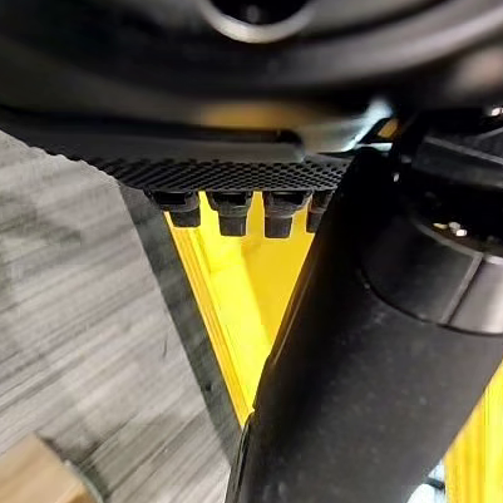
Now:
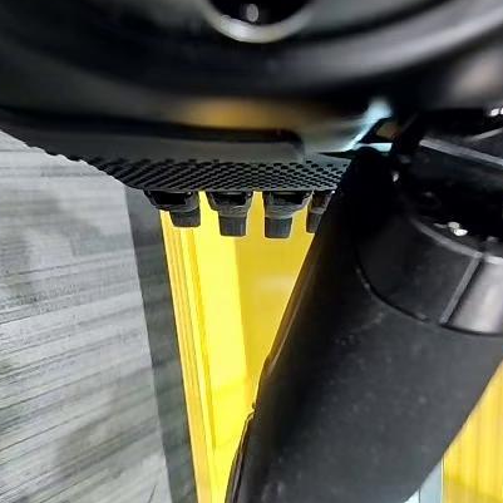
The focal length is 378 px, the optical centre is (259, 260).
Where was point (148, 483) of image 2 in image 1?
[153, 341]
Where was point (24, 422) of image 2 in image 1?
[8, 289]
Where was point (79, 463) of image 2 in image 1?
[79, 326]
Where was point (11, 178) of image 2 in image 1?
out of view
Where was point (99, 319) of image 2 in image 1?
[56, 180]
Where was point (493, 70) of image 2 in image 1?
on the gripper
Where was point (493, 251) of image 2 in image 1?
on the gripper
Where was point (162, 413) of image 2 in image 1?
[150, 275]
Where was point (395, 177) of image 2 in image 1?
on the gripper
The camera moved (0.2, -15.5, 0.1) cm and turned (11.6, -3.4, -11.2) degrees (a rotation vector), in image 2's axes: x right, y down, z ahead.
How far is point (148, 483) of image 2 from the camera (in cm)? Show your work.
Same point in image 1: (153, 341)
Lens distortion: small
Corrected for the turn = (153, 341) rotated by (-11.6, 3.4, 11.2) degrees = (149, 402)
Shift in y = 402 − 483 = -81 px
Pixels from centre = 402 − 260 = 142 px
Depth = (focal length × move down − pixels from centre × move ahead) / shift = (378 × (-15.5) − 142 × 0.1) / (-81) = (-5859 − 14.2) / (-81) = -5873.2 / (-81) = 72.5 cm
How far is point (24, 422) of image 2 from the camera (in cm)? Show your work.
Same point in image 1: (8, 289)
Lens distortion: small
Corrected for the turn = (8, 289) rotated by (-11.6, 3.4, 11.2) degrees = (26, 318)
Shift in y = 318 − 422 = -104 px
Pixels from centre = 318 − 260 = 58 px
Depth = (focal length × move down − pixels from centre × move ahead) / shift = (378 × (-15.5) − 58 × 0.1) / (-104) = (-5859 − 5.8) / (-104) = -5864.8 / (-104) = 56.4 cm
